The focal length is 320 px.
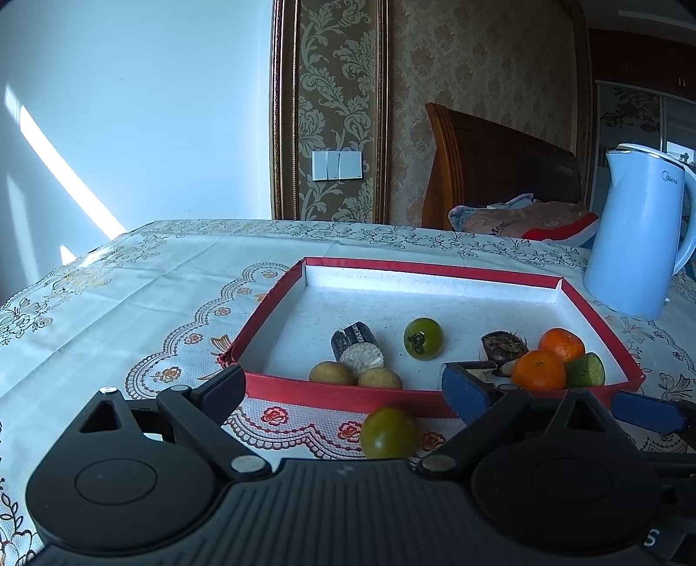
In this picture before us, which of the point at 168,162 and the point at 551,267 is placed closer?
the point at 551,267

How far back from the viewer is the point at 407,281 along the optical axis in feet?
1.168

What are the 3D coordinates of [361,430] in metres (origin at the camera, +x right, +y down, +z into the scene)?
(0.009, 0.078, 0.169)

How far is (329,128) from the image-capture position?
886 millimetres

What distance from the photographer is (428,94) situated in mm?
1090

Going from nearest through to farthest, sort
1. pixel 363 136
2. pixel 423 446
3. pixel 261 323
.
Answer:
1. pixel 423 446
2. pixel 261 323
3. pixel 363 136

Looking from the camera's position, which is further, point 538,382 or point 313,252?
point 313,252

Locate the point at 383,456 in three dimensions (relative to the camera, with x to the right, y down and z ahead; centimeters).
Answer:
(2.1, 8.9, 15.7)

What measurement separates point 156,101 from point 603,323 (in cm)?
100.4

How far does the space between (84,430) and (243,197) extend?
0.884 metres

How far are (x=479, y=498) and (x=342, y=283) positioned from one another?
0.322 metres

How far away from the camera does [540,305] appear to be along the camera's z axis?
1.085 feet

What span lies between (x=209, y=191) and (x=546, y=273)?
32.54 inches

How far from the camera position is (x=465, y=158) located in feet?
3.792

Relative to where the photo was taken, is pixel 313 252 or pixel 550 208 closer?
pixel 313 252

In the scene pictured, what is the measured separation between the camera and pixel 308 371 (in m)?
0.245

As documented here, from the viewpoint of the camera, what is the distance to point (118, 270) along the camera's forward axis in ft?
1.379

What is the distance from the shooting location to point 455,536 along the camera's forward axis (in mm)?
40

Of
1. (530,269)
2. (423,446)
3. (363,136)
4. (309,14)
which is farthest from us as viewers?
(363,136)

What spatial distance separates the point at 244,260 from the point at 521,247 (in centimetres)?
49.1

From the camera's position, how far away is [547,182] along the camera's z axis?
64.81 inches

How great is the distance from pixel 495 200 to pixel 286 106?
3.287 feet

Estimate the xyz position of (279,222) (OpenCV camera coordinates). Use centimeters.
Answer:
(-13.2, -13.6, 64.4)
